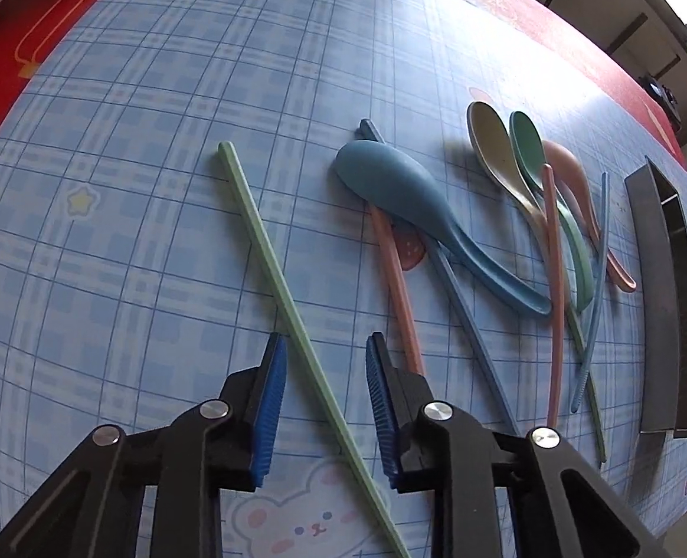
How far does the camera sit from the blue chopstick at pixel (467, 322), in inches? 7.0
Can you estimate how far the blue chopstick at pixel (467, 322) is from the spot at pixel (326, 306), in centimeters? 7.4
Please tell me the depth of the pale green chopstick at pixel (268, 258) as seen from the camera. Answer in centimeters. 15.6
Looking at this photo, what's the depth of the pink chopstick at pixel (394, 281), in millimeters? 169
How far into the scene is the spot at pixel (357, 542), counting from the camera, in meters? 0.134
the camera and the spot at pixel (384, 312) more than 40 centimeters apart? No.
